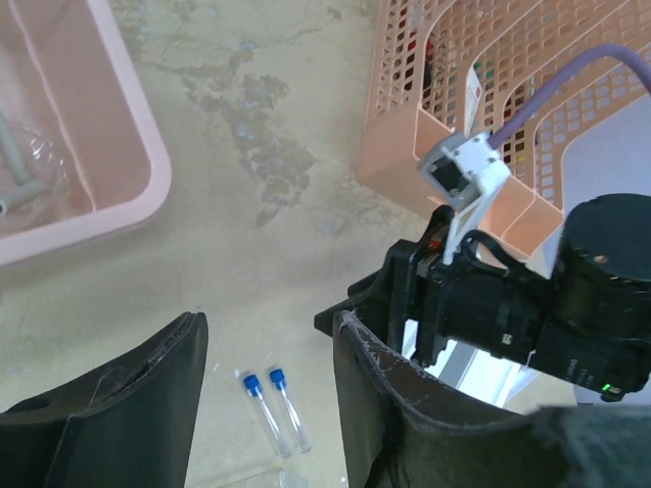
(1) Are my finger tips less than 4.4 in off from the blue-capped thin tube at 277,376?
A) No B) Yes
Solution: A)
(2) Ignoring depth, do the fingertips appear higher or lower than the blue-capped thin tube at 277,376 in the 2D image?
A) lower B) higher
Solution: B)
